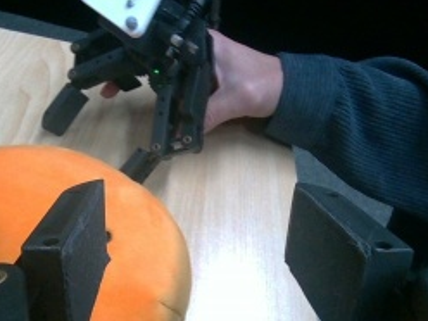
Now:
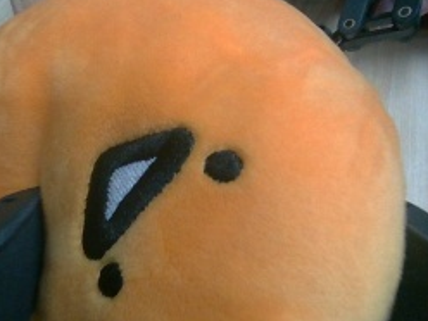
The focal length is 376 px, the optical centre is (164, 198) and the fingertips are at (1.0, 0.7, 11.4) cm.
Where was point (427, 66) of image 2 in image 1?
[232, 154]
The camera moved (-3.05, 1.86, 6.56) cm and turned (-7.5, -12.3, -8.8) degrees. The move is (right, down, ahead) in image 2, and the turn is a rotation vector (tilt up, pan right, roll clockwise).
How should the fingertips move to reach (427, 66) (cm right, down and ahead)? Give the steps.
In image 1: (232, 154)
Lens distortion: small
Without the rotation = (232, 154) rotated by (7.5, 12.3, 8.8) degrees = (333, 117)
Disparity in x = 333 - 427 = -94 px
Pixels from centre = 333 - 164 = 169 px
Depth = (focal length × move right - pixels from centre × move ahead) / disparity = (376 × (-3.05) - 169 × 6.56) / (-94) = (-1146.8 - 1108.64) / (-94) = -2255.44 / (-94) = 24.0 cm
Right of the camera ≈ 17.0 cm
Down from the camera ≈ -8.6 cm
Offset = (right, down, depth) - fingertips = (17.0, -8.6, 24.0) - (1.0, 0.7, 11.4) = (16.0, -9.3, 12.6) cm
Between the fingers? no
